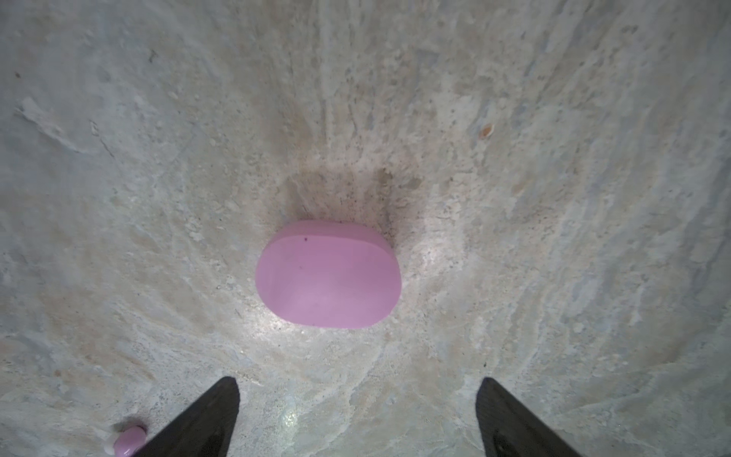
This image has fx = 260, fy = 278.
For this frame, decide whether the end effector is aligned with the lilac case at pixel <328, 277> to within 2 cm.
no
How much reach is still needed along the approach axis to get level with the lilac case at pixel <328, 277>, in cm?
2.4 cm along the approach axis.
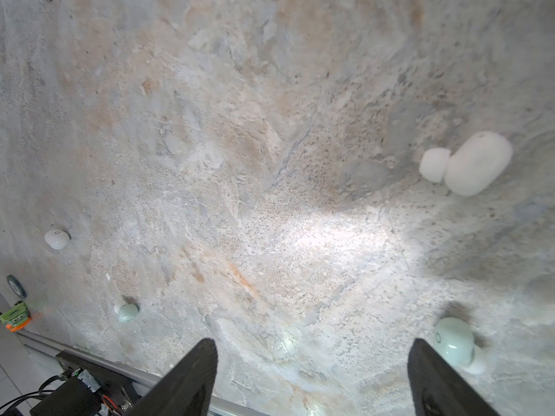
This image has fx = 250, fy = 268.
How much reach is still needed along the approach axis to get level with the mint earbud at pixel <454, 343>, in cm?
1.8 cm along the approach axis.
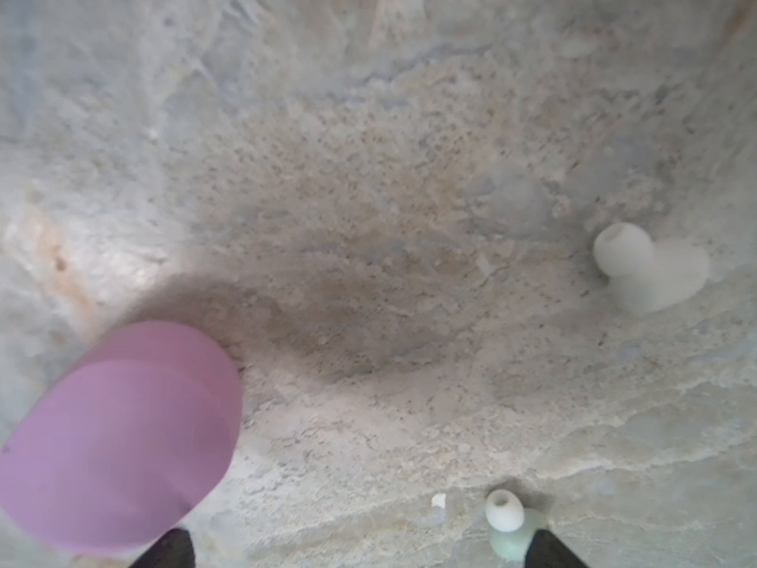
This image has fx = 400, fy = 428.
How much reach is still needed along the approach axis to get level with the white earbud at pixel <652, 271>, in cm?
2.9 cm along the approach axis.
